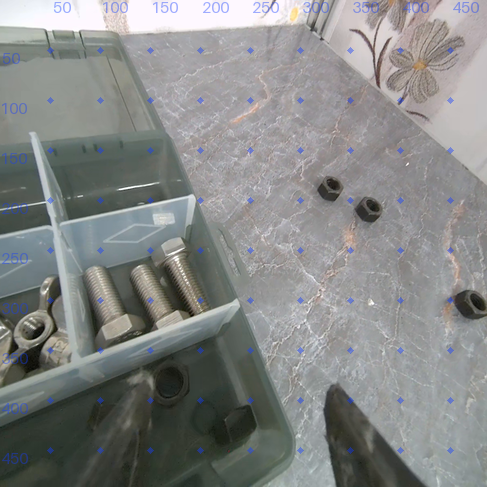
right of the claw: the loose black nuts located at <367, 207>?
Yes.
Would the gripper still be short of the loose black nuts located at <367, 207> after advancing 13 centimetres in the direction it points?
Yes.
